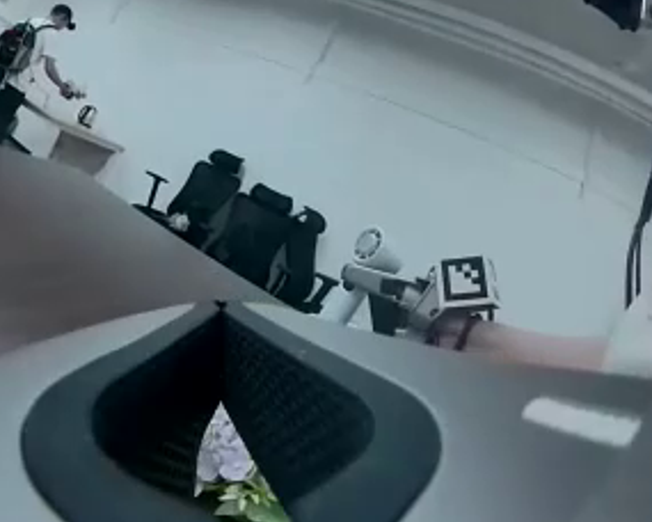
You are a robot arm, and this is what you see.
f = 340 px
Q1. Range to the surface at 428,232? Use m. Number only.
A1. 2.876

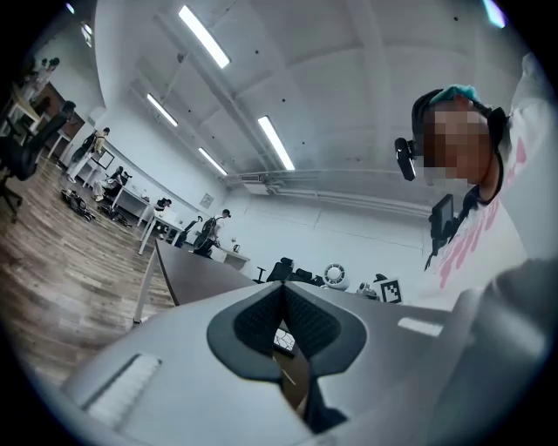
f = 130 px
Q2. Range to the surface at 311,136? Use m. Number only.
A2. 2.724

